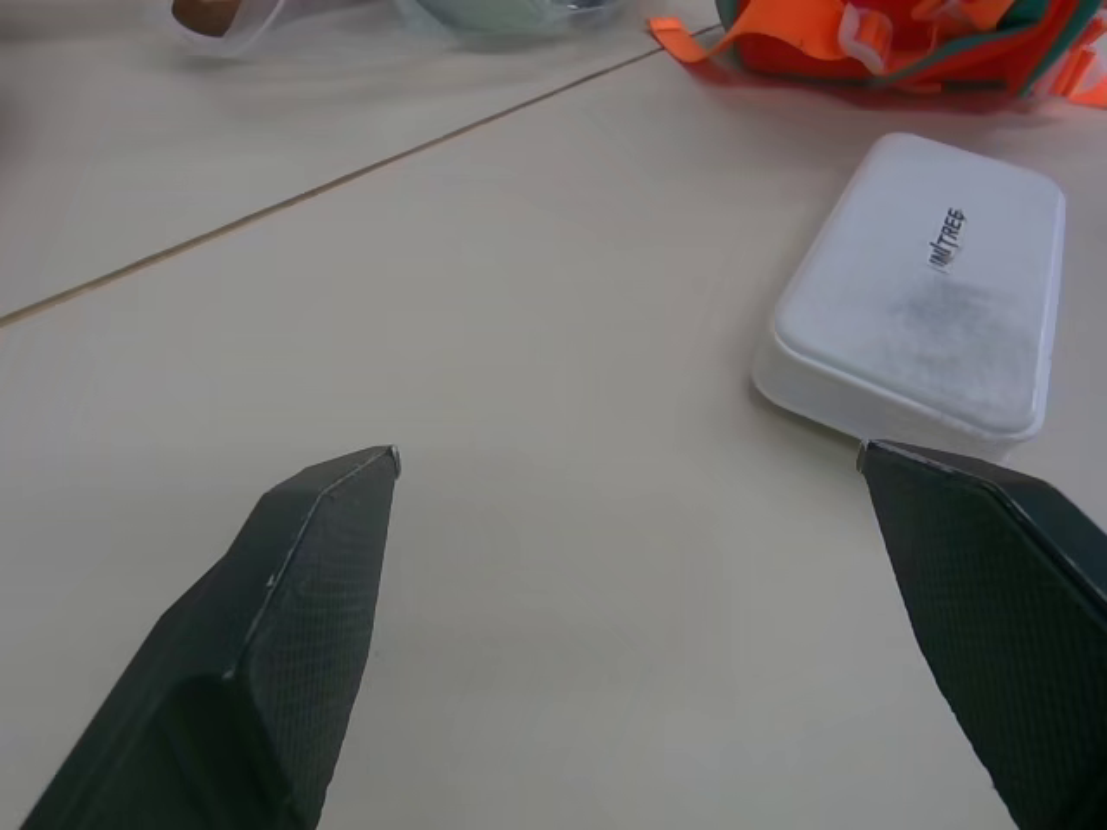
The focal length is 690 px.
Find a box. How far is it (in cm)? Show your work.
Position in the image: (915, 286)
Opposite edges: (801, 261), (1053, 336)
Apparent span = √((1053 - 801)² + (336 - 261)²) = 263 px
True span ≈ 8.0 cm
Depth = focal length · true span / apparent span = 690 · 8.0 / 263 = 21.0 cm
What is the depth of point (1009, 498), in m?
0.070
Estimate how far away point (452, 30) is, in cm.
38.5
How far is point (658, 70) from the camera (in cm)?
38.7
